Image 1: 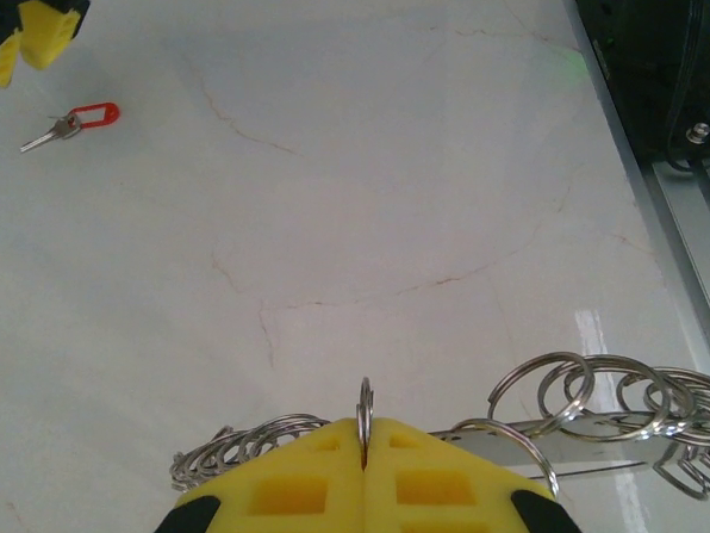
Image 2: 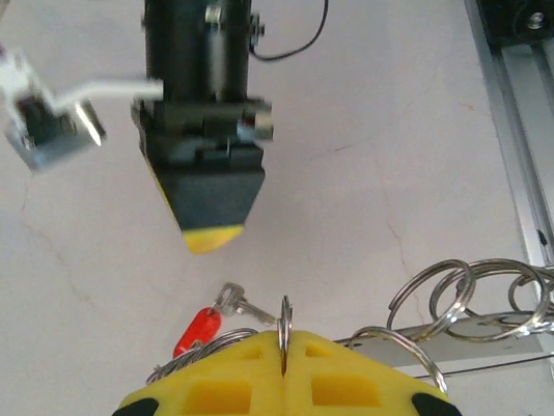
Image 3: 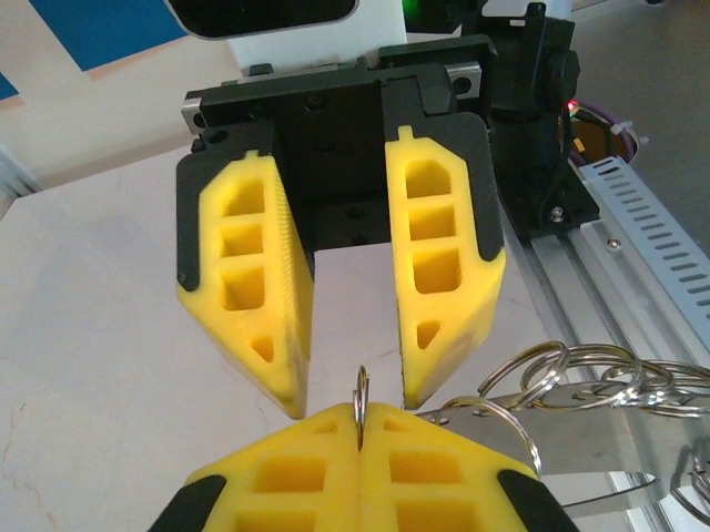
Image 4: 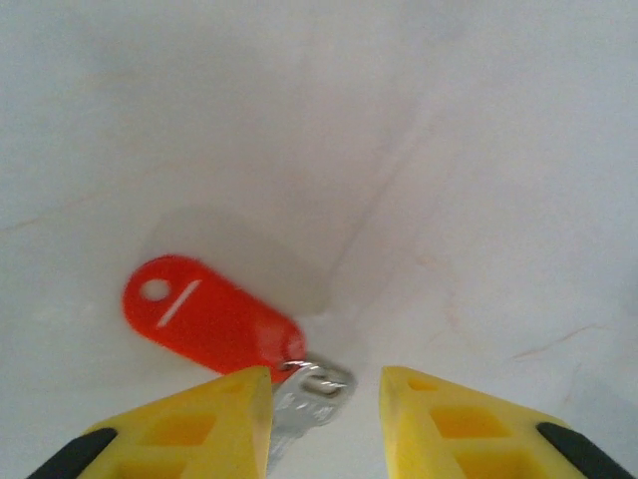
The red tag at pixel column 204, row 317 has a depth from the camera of four inches.
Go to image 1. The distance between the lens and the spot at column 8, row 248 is thirteen inches.
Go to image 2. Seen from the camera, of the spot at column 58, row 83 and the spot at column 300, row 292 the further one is the spot at column 58, row 83.
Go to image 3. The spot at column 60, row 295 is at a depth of twenty inches.
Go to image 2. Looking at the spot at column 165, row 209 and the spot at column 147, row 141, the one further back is the spot at column 165, row 209.
